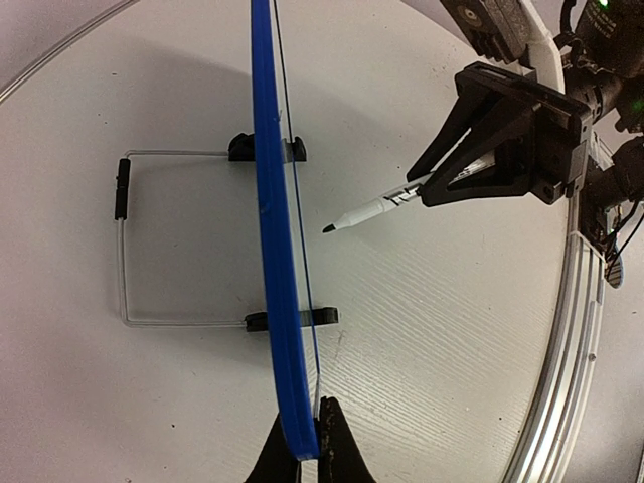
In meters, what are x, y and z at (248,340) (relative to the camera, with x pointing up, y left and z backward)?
(-0.084, 0.052, -0.260)

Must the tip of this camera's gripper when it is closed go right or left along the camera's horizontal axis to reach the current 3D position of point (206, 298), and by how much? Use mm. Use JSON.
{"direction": "left", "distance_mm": 86}

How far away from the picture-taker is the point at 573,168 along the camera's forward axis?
160 mm

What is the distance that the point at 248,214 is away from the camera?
0.30 metres

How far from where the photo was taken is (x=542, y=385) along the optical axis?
31.1cm

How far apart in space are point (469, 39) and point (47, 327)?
36.3 centimetres

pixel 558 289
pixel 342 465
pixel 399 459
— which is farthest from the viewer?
pixel 558 289

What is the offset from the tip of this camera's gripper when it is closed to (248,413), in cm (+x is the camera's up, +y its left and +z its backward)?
(-8.7, 5.1, -14.6)

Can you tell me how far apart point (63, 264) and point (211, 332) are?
14.3 centimetres

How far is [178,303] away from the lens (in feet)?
0.84

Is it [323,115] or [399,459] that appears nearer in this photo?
[399,459]

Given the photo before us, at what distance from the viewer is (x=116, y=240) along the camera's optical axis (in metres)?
0.26

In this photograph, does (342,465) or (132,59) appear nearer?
(342,465)

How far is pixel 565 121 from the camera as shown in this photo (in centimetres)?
15.0

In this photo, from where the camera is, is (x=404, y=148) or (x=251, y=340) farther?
(x=404, y=148)

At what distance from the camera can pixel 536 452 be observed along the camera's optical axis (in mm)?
274

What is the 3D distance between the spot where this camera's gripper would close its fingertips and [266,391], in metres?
0.17

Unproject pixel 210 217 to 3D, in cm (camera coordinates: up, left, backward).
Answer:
(1.5, 8.9, -28.8)

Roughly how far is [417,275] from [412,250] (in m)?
0.03

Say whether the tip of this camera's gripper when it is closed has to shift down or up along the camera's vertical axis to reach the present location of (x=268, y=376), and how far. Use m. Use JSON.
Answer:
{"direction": "down", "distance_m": 0.060}

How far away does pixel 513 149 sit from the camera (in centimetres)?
18.1

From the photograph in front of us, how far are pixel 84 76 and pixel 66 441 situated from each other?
37.1 centimetres

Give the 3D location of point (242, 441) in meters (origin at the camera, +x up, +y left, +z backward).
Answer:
(-0.160, 0.055, -0.230)

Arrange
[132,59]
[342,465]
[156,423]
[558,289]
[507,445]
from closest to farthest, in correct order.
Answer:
[342,465]
[156,423]
[507,445]
[132,59]
[558,289]

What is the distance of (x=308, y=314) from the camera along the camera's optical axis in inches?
10.88

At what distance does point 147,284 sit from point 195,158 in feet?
0.41

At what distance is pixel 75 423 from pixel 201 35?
435 mm
